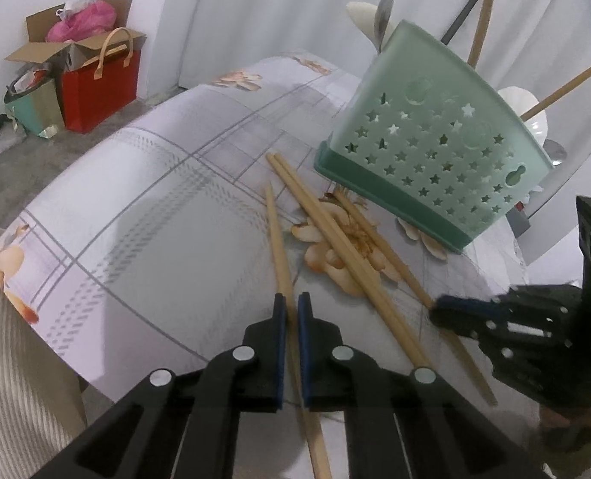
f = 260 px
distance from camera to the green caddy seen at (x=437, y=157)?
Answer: About 0.185 m.
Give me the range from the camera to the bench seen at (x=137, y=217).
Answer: About 0.123 m.
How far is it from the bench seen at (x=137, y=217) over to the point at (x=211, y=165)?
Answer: About 0.065 m.
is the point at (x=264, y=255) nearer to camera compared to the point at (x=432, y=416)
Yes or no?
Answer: No.
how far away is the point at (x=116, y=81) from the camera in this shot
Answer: About 0.702 m.
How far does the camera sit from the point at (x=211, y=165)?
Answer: About 0.168 m.
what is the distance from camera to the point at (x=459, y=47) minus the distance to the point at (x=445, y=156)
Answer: About 0.466 m.
